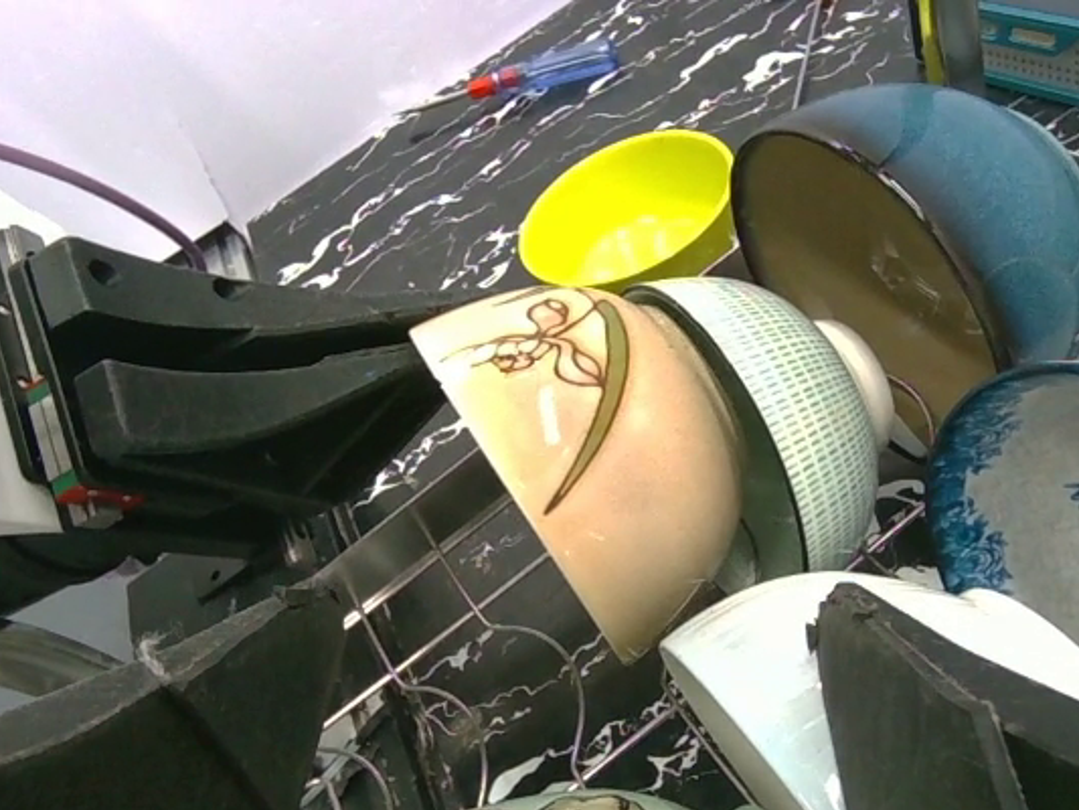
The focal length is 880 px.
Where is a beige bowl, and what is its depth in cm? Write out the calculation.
Pixel: (571, 373)
Edge pixels: (518, 292), (706, 580)
Size in the image = sqrt((706 - 518)^2 + (580 - 292)^2) = 344 px
Physical size: about 9.2 cm
Distance = focal length * physical size / size in the image = 880 * 9.2 / 344 = 23.5 cm
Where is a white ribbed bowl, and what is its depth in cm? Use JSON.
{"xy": [810, 464], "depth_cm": 22.7}
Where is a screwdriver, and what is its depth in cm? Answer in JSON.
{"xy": [584, 61], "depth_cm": 63.2}
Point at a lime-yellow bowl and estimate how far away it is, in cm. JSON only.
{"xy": [626, 223], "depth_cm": 48.2}
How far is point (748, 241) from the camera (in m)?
0.318
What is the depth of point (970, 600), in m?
0.181
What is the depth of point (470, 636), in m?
0.379
